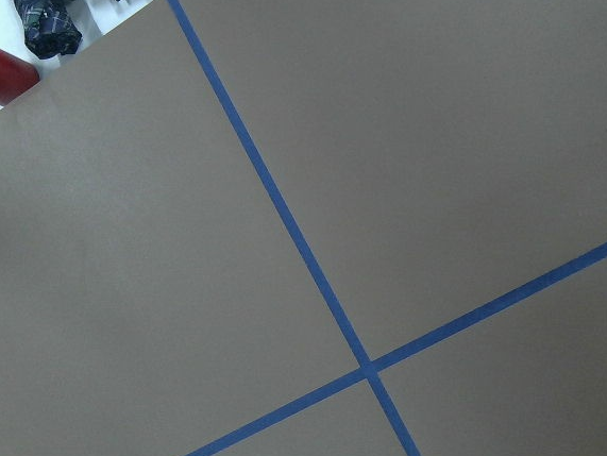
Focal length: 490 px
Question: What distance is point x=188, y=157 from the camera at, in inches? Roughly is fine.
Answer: About 18 in

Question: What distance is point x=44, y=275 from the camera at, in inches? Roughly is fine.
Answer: About 20 in

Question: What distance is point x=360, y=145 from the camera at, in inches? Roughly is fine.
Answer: About 17 in

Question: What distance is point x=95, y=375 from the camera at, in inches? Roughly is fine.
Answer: About 19 in

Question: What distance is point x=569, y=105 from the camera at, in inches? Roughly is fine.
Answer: About 15 in

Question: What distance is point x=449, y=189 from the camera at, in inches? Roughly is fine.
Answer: About 16 in

